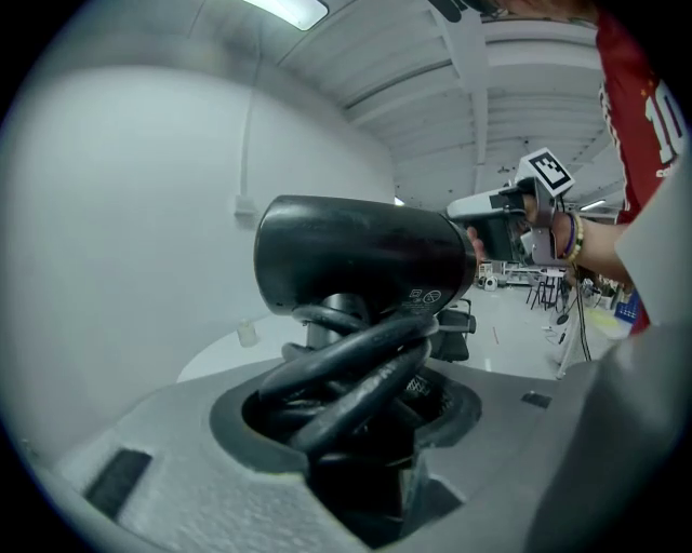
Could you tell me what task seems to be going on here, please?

Someone wearing a wrist-mounted device seems to be handling a hair dryer with its cord wrapped around the handle.

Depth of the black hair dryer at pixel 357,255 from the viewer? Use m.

0.092 metres

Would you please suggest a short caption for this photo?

Hair dryer with its cord wrapped around it

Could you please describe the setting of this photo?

It is a large, bright indoor room with white walls, a white ceiling and some furniture in the background.

